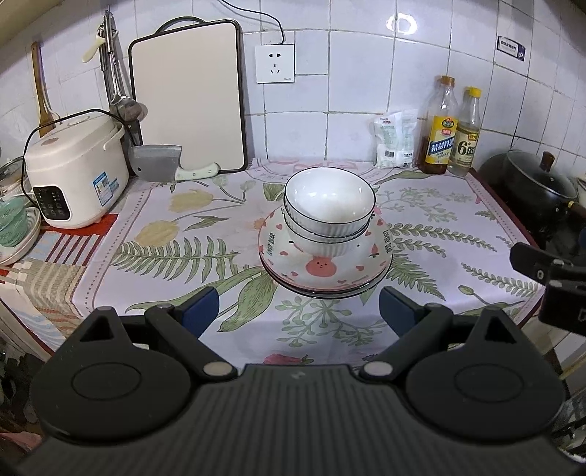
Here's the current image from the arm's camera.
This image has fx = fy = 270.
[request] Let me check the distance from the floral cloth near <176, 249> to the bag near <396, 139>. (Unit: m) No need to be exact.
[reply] 0.55 meters.
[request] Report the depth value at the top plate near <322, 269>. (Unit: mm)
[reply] 387 millimeters.
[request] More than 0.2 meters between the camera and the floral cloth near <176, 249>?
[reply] Yep.
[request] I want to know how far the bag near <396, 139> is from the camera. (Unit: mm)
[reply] 615 millimeters.
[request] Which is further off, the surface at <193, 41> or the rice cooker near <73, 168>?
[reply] The surface at <193, 41>.
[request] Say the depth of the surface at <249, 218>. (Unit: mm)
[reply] 517 millimeters.
